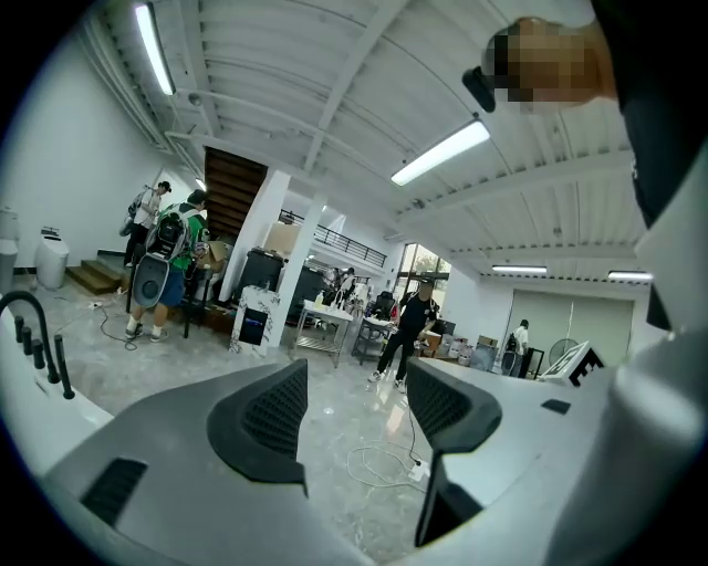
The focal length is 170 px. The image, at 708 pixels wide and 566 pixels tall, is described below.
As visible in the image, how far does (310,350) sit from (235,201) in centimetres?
339.3

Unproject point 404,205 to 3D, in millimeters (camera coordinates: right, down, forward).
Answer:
(824, -1383, 2814)

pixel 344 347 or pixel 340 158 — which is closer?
pixel 340 158

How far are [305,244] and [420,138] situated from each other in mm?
2039

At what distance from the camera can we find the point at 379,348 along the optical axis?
3189 mm

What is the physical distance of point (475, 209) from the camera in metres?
2.19

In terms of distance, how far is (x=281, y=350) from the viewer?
2.19m

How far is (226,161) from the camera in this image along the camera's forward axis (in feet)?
7.16

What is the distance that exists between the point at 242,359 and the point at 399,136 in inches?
121.67

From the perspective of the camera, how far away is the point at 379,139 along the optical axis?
1.60m

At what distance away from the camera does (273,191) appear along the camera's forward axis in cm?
280.1

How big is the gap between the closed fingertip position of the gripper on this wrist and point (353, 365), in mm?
2774

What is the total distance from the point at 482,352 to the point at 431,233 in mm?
3398

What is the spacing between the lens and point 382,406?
162.0 centimetres

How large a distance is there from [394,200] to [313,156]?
5.043 ft

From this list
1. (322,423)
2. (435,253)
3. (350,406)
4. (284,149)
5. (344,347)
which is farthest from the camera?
(435,253)

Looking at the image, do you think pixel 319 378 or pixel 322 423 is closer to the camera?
pixel 322 423

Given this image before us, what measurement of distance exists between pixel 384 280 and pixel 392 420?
14.668ft

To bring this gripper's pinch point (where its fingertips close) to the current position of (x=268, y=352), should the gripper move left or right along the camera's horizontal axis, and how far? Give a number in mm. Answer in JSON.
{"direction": "left", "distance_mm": 1243}

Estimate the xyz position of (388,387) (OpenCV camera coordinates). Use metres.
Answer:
(0.425, 1.513, 2.110)

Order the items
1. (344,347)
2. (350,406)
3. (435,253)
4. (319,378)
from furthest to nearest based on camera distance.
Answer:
1. (435,253)
2. (344,347)
3. (319,378)
4. (350,406)

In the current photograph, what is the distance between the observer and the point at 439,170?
1.77m

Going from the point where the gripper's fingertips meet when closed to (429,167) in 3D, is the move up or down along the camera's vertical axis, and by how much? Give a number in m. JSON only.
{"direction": "up", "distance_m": 1.211}

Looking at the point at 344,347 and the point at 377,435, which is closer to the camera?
the point at 377,435

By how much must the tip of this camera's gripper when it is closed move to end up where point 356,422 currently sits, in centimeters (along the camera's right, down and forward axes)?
(-2.7, 125.3, 114.9)

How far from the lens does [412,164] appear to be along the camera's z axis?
4.841 feet

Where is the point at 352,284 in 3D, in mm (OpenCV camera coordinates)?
(-136, 76, 3492)
